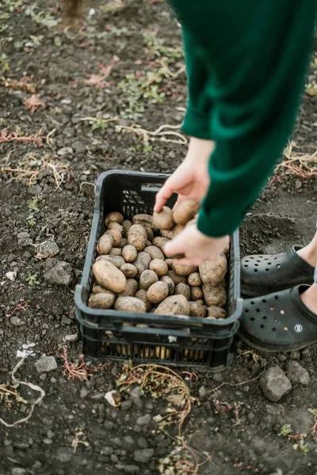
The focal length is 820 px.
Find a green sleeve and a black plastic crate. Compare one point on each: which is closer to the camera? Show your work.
Green sleeve: at (196, 90), depth ≈ 148.6 cm
Black plastic crate: at (162, 327), depth ≈ 167.5 cm
Comparison: 148.6 < 167.5
Answer: green sleeve
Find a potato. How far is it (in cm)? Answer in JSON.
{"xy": [173, 306], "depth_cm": 169.7}
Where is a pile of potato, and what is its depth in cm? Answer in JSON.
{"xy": [152, 269], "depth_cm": 183.3}
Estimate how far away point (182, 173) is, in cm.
160.7
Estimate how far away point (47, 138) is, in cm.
230.5
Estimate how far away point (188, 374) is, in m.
1.767
